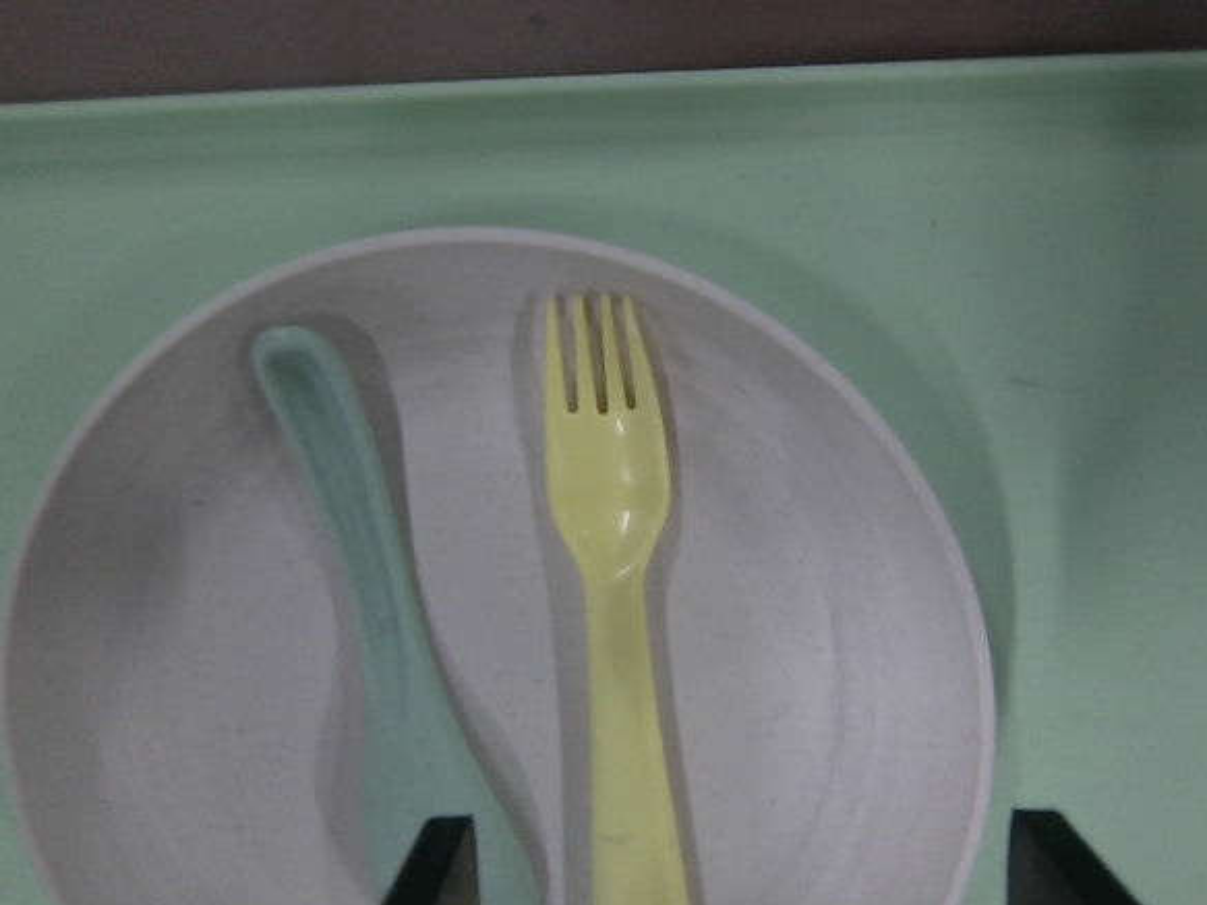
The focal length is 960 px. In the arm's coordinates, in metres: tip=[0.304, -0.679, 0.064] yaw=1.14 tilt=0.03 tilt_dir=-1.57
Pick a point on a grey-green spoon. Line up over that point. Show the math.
Grey-green spoon: pixel (384, 624)
Where the gripper would land: (728, 733)
Error right in the picture: about -0.075 m
Error up in the picture: about 0.027 m
Picture right, in the arm's axes = (cos(yaw), sin(yaw)) = (cos(1.14), sin(1.14)) = (0.418, 0.909)
Picture up, in the arm's axes = (-sin(yaw), cos(yaw)) = (-0.909, 0.418)
Move = error right * picture right + error up * picture up = -0.075 * (0.418, 0.909) + 0.027 * (-0.909, 0.418) = (-0.056, -0.057) m
Goal = tip + move = (0.304, -0.679) + (-0.056, -0.057) = (0.248, -0.736) m
Length of the move = sqrt((-0.056)^2 + (-0.057)^2) = 0.080 m
Lined up before the move (within 0.02 m)? 0.080 >= 0.02, so no
